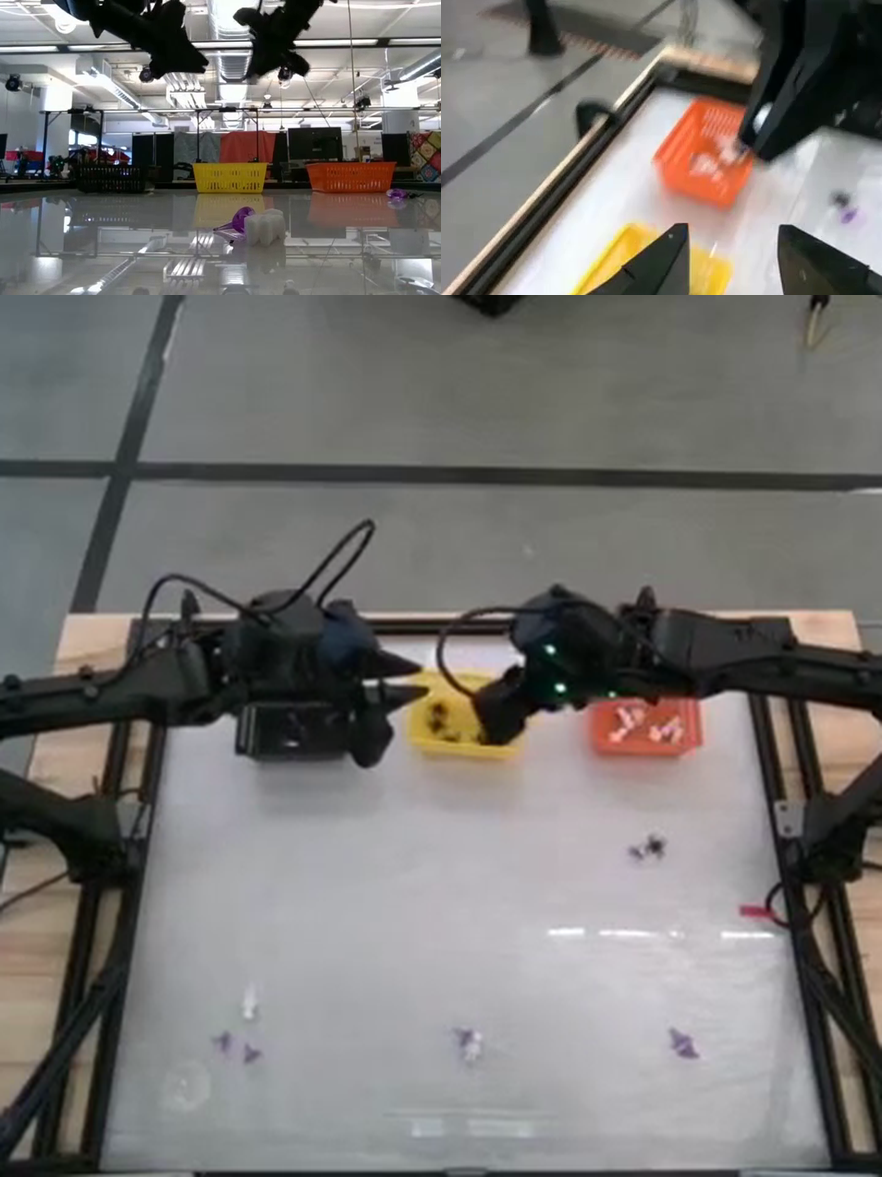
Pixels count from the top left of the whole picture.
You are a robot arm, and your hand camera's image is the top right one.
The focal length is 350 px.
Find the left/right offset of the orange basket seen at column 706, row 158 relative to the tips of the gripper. 0.3 in to the left, more or less.
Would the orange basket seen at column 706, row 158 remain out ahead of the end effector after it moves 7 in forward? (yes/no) yes
